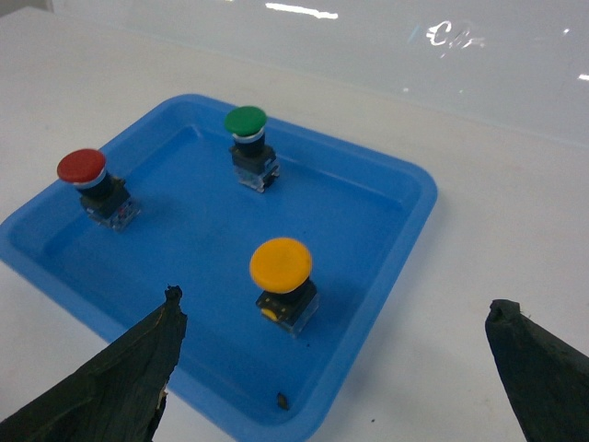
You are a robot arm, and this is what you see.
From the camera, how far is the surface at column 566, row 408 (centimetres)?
7.4 centimetres

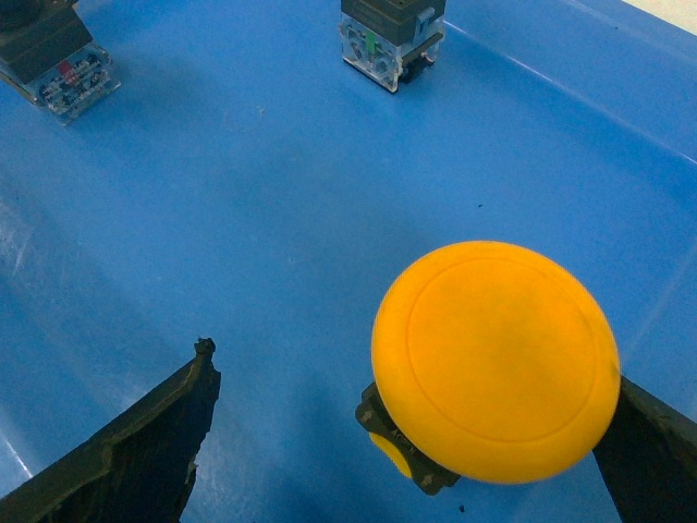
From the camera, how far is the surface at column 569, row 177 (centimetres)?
16.8 centimetres

